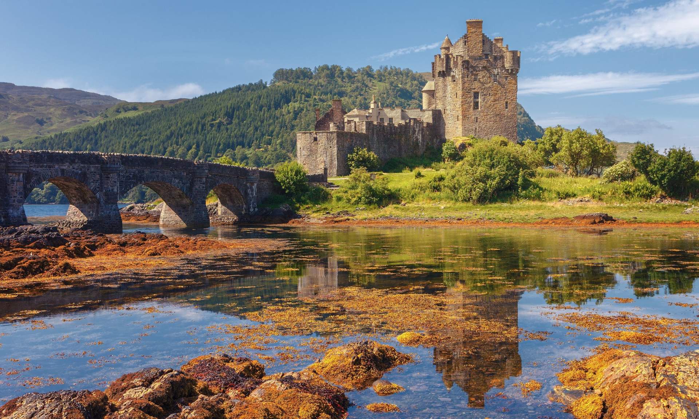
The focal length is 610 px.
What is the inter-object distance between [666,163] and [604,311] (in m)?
40.6

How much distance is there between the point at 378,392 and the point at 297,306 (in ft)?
21.4

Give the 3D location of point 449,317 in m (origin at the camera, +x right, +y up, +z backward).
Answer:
(2.36, -2.55, -14.48)

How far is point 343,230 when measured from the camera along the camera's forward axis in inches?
1818

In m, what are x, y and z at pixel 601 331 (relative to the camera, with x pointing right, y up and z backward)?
(5.34, -2.60, -13.00)

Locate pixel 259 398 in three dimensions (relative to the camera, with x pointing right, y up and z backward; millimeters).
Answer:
(-1275, -2691, -8711)

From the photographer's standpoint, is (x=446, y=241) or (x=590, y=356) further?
(x=446, y=241)

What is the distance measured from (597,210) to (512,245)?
20.9 m

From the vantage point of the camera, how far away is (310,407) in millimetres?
8594

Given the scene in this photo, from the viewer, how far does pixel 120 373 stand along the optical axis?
1039cm

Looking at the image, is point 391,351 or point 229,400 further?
point 391,351

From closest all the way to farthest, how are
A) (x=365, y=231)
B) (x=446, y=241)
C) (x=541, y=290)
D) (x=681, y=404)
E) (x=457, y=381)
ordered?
(x=681, y=404) → (x=457, y=381) → (x=541, y=290) → (x=446, y=241) → (x=365, y=231)

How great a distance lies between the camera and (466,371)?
10445 millimetres

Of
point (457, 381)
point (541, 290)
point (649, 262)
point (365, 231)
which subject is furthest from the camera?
point (365, 231)

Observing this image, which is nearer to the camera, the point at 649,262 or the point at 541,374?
the point at 541,374

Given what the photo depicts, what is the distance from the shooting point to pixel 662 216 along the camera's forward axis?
4494 cm

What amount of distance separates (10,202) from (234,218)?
81.9ft

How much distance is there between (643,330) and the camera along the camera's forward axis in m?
13.0

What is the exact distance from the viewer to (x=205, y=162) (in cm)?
5128

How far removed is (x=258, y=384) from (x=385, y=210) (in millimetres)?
46805

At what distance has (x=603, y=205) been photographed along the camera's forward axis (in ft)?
165

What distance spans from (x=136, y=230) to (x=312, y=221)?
16181 mm

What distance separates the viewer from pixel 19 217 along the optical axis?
33844mm
